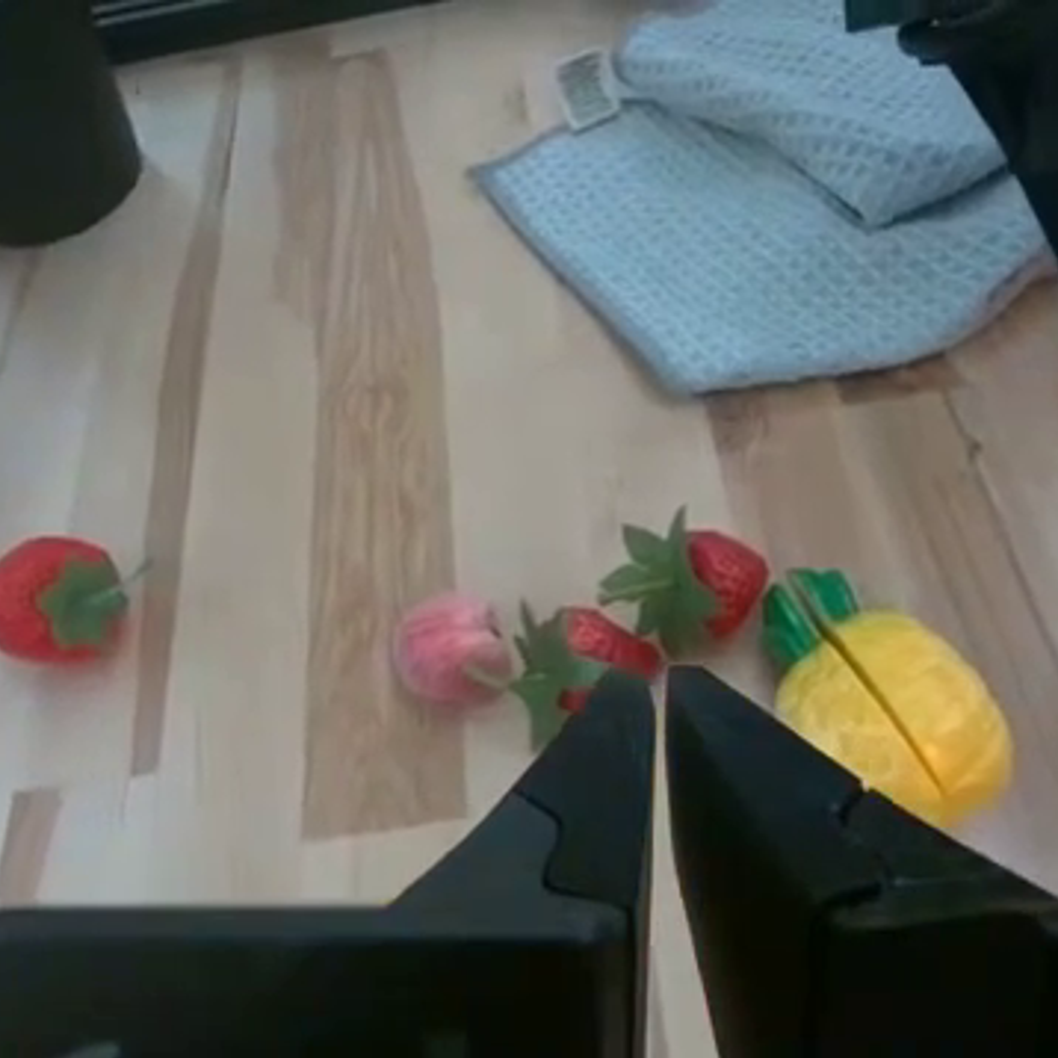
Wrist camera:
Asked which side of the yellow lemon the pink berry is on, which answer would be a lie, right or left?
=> right
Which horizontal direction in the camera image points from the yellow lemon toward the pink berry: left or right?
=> left
